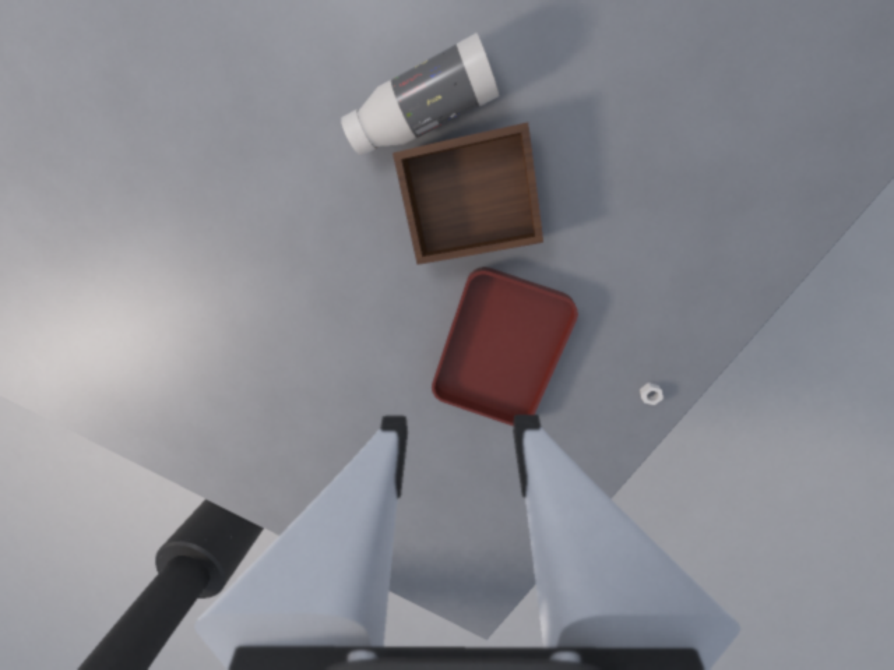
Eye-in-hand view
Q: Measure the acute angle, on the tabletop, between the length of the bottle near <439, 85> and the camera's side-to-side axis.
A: Approximately 24 deg
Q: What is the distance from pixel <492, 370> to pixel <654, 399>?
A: Approximately 15 centimeters
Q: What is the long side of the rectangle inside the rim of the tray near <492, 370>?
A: Approximately 12 centimeters
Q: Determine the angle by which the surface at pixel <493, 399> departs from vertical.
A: Approximately 89 deg
